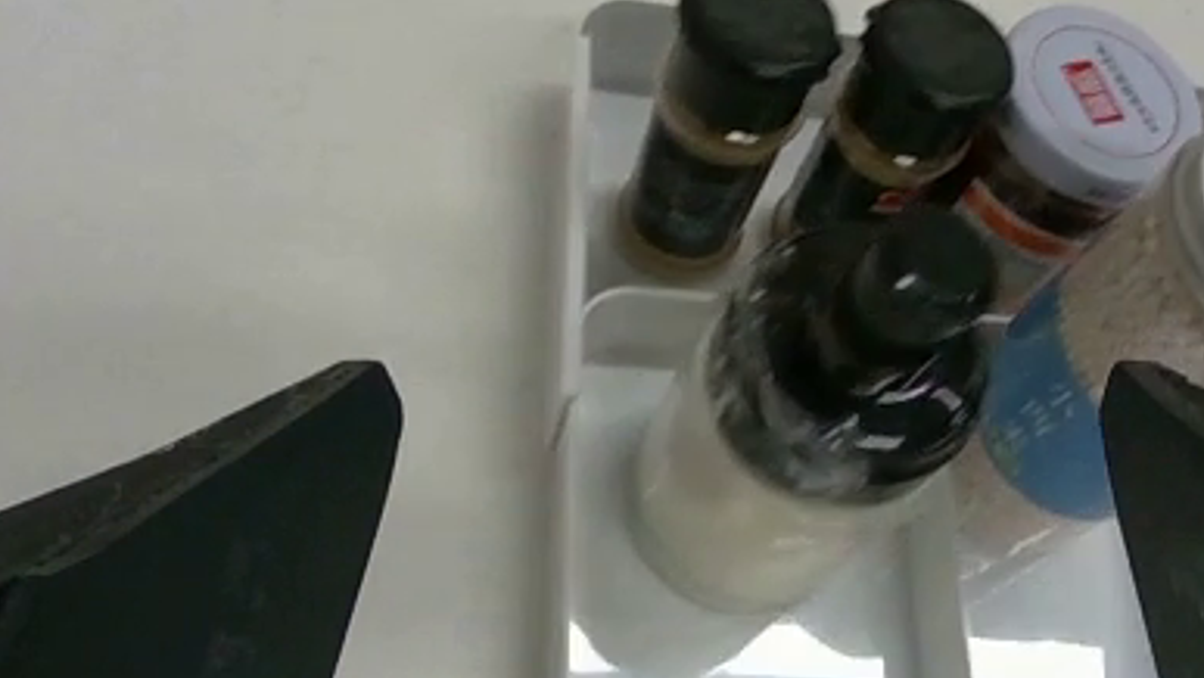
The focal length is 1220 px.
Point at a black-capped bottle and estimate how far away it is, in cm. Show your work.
Position in the image: (934, 69)
Edge pixels: (839, 102), (960, 158)
Span in the image = sqrt((960 - 839)^2 + (158 - 102)^2) = 133 px
True span: about 3.5 cm
Distance from the camera = focal length * true span / span in the image = 1220 * 3.5 / 133 = 32.1 cm
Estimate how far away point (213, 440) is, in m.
0.115
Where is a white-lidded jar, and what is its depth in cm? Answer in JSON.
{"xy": [1093, 122], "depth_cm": 32.4}
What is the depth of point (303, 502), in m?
0.125
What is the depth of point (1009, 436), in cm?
31.3
